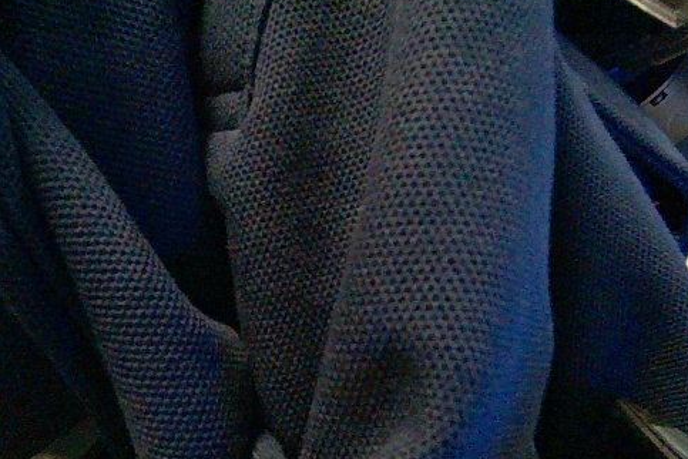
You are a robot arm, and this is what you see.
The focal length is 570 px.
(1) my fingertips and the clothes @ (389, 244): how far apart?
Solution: 1.9 in
